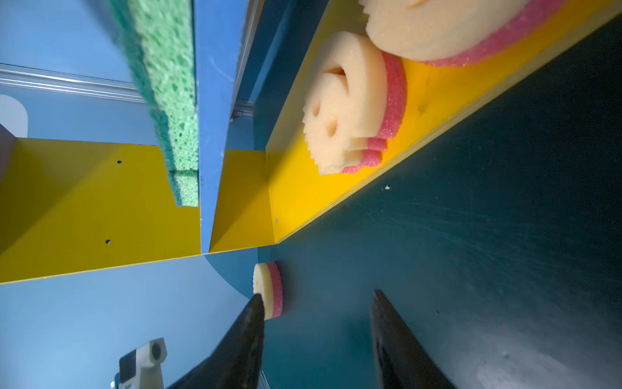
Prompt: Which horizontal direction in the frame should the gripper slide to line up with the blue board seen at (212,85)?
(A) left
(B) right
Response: (A)

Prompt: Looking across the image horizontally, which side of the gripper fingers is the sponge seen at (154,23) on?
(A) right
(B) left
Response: (B)

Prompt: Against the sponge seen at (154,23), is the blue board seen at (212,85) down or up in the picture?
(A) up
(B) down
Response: (B)

